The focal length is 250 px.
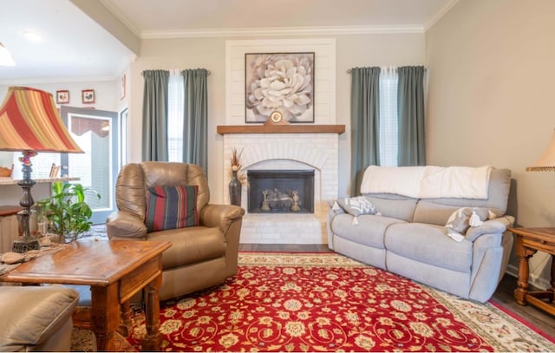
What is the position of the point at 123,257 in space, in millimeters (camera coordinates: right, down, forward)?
(-723, 379, 1157)

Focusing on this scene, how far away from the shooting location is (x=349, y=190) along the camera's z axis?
3646mm

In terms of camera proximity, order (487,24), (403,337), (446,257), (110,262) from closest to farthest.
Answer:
(110,262) → (403,337) → (446,257) → (487,24)

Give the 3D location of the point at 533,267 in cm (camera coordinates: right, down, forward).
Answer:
(224, 80, 216)

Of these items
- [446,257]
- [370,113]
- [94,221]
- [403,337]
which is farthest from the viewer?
[94,221]

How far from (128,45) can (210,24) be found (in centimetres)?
118

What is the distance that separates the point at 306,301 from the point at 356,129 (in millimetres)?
2543

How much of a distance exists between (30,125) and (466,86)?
3805 millimetres

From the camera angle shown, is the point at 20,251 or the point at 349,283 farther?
the point at 349,283

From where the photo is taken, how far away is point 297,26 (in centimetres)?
355

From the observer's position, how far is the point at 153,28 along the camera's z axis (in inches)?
141

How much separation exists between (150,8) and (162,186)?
2.44 metres

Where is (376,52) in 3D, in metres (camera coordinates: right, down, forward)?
(1.46, -1.82, 3.62)

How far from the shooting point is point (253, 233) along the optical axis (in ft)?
10.9

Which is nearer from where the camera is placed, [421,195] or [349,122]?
[421,195]

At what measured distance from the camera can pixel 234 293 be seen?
77.4 inches

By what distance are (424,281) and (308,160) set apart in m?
2.05

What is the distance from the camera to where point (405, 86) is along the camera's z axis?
3.49m

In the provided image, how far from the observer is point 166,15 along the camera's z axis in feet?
10.7

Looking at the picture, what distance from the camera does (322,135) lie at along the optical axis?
11.7 ft

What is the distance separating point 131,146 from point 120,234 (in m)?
2.46

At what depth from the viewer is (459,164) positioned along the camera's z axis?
3.00 m
